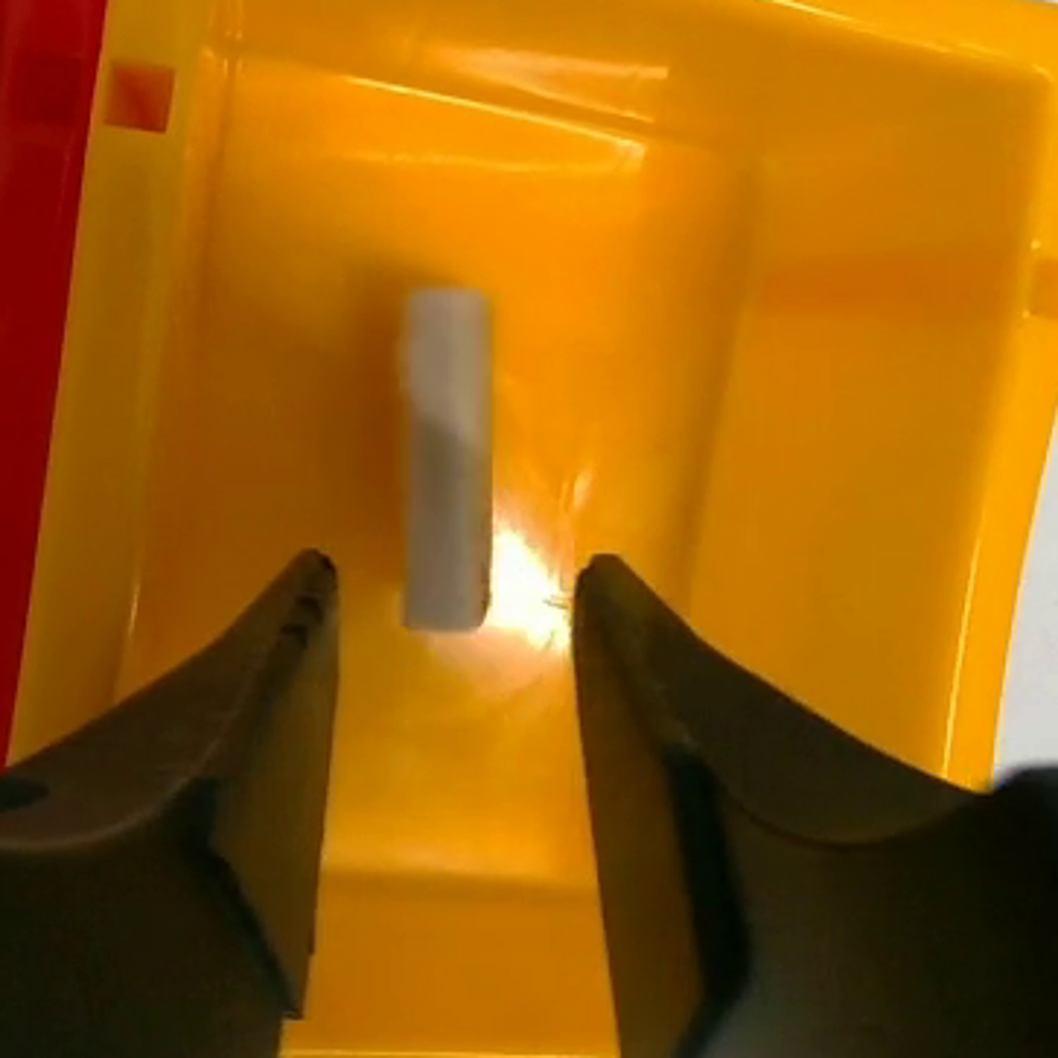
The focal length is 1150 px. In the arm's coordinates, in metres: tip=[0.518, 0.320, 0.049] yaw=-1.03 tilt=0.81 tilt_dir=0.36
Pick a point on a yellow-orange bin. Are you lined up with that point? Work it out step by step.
Yellow-orange bin: pixel (759, 182)
Going straight down, the gripper lands at: (410, 530)
Gap right in the picture ≈ 0.058 m
Gap up in the picture ≈ 0.057 m
Picture right, in the arm's axes = (cos(yaw), sin(yaw)) = (cos(-1.03), sin(-1.03)) = (0.515, -0.857)
Picture up, in the arm's axes = (-sin(yaw), cos(yaw)) = (0.857, 0.515)
Move = gap right × picture right + gap up × picture up = 0.058 × (0.515, -0.857) + 0.057 × (0.857, 0.515) = (0.079, -0.020) m
Target = tip + move = (0.518, 0.320) + (0.079, -0.020) = (0.597, 0.300) m
Distance to move = √(0.079² + (-0.020)²) = 0.081 m
Lined up (within 0.02 m)? 0.081 ≥ 0.02, so no
